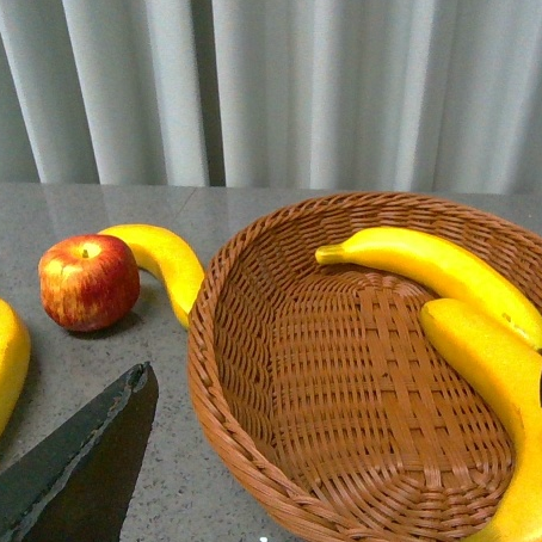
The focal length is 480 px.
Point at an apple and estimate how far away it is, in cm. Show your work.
Pixel: (88, 271)
Edge pixels: (88, 234), (88, 331)
Size in pixels = 331 - 234 = 97 px
True size: about 7.4 cm
Distance = focal length * true size / size in pixels = 480 * 7.4 / 97 = 36.6 cm
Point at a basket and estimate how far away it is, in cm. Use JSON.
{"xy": [331, 408], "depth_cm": 28.6}
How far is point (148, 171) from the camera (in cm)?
66.8
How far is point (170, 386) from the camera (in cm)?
31.5
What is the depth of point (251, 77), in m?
0.585
